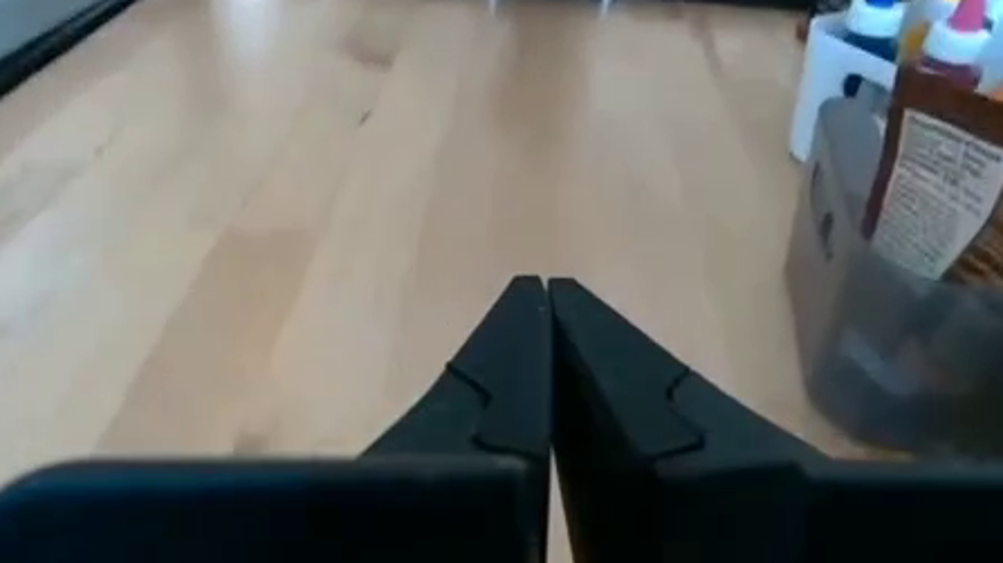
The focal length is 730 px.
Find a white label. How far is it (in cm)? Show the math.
Pixel: (950, 167)
Endpoints: (890, 180), (985, 220)
Size in pixels = √((985 - 890)² + (220 - 180)²) = 103 px
Actual size ≈ 3.7 cm
Depth = focal length · actual size / size in pixels = 730 · 3.7 / 103 = 26.2 cm
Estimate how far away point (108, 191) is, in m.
0.378
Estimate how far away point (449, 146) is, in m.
0.440
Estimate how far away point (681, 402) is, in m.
0.068
